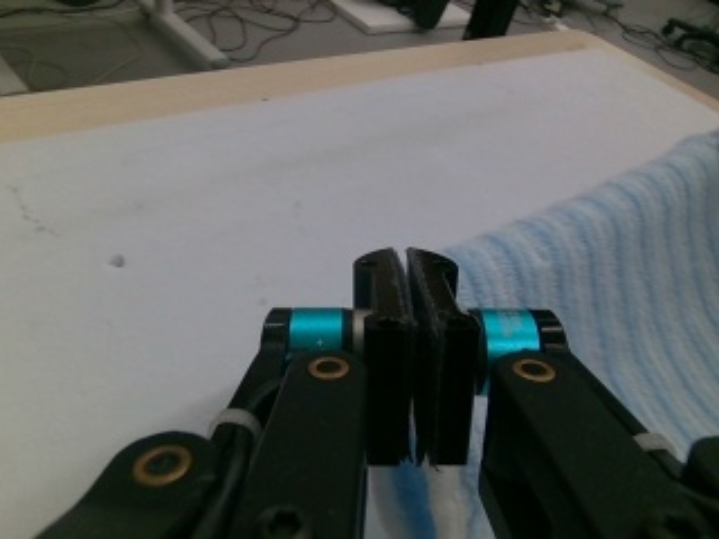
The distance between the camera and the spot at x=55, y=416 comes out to 147 mm.
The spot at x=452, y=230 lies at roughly 248 mm from the camera.
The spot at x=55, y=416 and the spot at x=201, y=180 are 126 mm apart.
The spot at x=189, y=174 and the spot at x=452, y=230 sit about 133 mm from each other.
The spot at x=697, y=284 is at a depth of 216 mm.
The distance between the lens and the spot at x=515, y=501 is 68 mm.
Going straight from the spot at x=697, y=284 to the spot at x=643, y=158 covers 170 mm.
